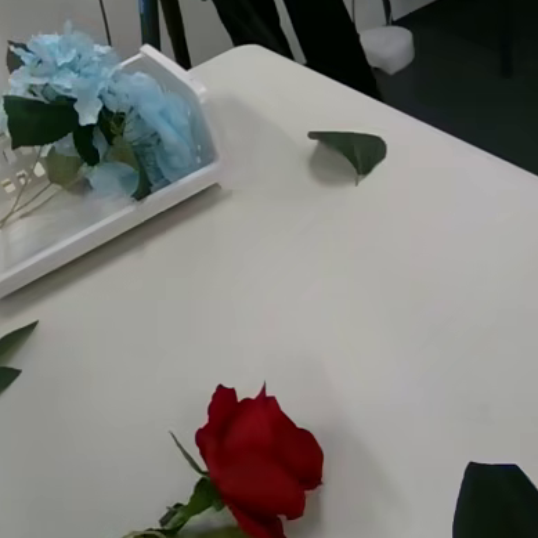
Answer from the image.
### For a two-finger grasp, how wide is the red flower seen at (257, 462)? Tell me briefly.
Probably around 7.6 centimeters.

### How far is the red flower seen at (257, 462) from where the picture was taken? Tell me briefly.
30.7 centimeters, roughly.

